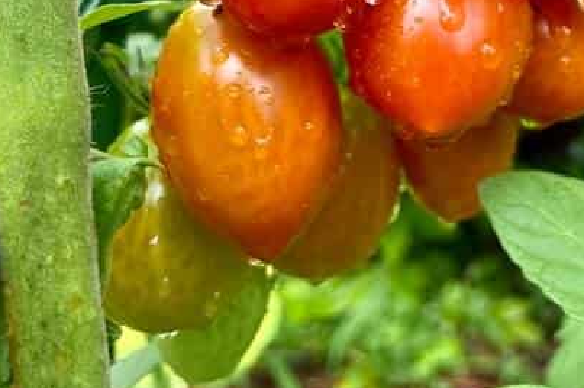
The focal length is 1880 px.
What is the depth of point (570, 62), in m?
0.331
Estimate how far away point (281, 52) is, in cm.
30.7
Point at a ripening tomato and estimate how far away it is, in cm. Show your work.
Pixel: (247, 129)
Edge pixels: (194, 5), (287, 242)
Size in pixels = √((287 − 194)² + (242 − 5)²) = 255 px
Actual size ≈ 4.1 cm
Depth = focal length × actual size / size in pixels = 1880 × 4.1 / 255 = 30.2 cm
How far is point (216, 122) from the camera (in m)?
0.301
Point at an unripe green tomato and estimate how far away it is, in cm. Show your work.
Pixel: (171, 267)
Edge pixels: (126, 222), (218, 313)
Size in pixels = √((218 − 126)² + (313 − 222)²) = 129 px
Actual size ≈ 2.2 cm
Depth = focal length × actual size / size in pixels = 1880 × 2.2 / 129 = 32.1 cm
